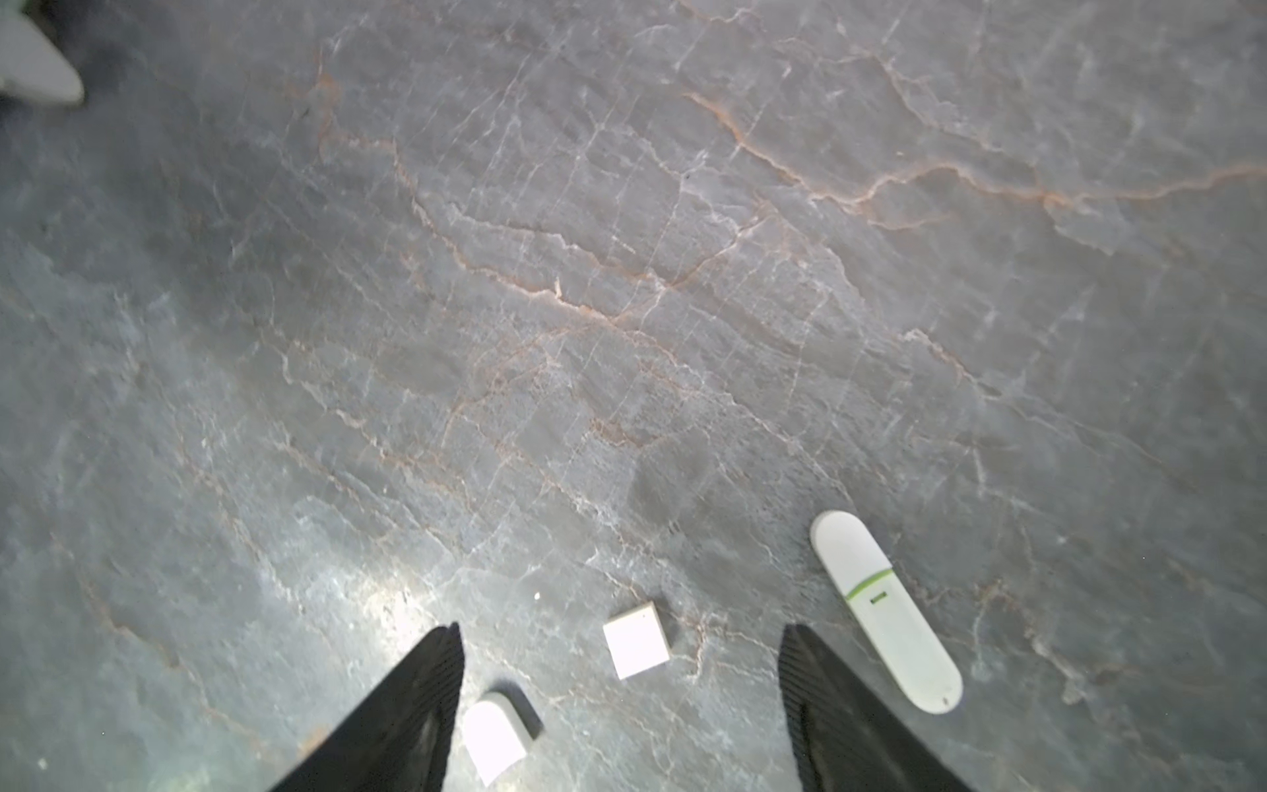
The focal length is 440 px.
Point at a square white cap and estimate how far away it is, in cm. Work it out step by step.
Location: (636, 639)
Edge pixels: (609, 650), (662, 630)
Apparent size = √((662 - 609)² + (650 - 630)²) = 57 px
Actual size ≈ 1.9 cm
Depth = focal length × actual size / apparent size = 440 × 1.9 / 57 = 14.7 cm
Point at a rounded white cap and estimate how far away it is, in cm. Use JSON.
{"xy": [493, 740], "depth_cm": 14.5}
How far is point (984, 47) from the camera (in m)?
0.168
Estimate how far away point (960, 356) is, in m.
0.152
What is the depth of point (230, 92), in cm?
21.4
